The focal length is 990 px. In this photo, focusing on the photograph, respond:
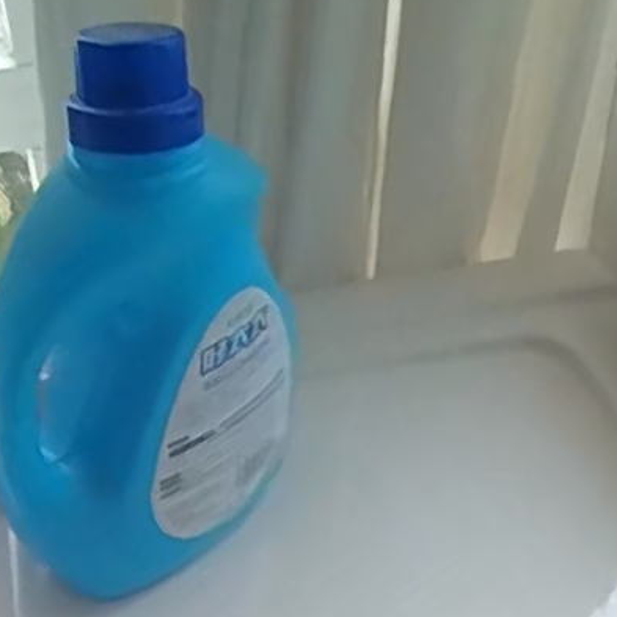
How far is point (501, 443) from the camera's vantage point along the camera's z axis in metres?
0.70

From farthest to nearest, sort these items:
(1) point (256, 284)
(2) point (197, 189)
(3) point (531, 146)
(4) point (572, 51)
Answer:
1. (3) point (531, 146)
2. (4) point (572, 51)
3. (1) point (256, 284)
4. (2) point (197, 189)

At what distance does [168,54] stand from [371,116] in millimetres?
270

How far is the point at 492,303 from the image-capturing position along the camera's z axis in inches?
28.79

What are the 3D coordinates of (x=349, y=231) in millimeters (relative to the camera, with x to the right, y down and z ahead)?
(29, -55, 709)

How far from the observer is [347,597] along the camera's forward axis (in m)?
0.68

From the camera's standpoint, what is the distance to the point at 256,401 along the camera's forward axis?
515 mm

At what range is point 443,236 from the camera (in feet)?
2.43

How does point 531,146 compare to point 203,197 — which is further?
point 531,146

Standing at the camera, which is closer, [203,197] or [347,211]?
[203,197]

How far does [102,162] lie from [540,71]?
36.1 centimetres

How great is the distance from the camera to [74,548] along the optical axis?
0.52 meters

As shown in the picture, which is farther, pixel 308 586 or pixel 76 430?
pixel 308 586

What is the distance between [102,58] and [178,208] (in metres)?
0.07

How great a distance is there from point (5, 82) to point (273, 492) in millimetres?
366

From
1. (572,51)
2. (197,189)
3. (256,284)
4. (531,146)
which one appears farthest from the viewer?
(531,146)

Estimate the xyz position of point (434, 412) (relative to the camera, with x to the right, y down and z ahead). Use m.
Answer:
(0.088, 0.073, 0.702)

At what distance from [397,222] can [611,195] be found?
5.93 inches

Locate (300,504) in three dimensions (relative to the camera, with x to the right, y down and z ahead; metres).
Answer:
(-0.006, 0.136, 0.689)

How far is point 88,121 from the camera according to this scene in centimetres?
40.6

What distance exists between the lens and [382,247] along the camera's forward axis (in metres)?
0.73

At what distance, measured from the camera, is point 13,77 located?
73.0 cm

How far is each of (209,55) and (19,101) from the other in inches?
8.71
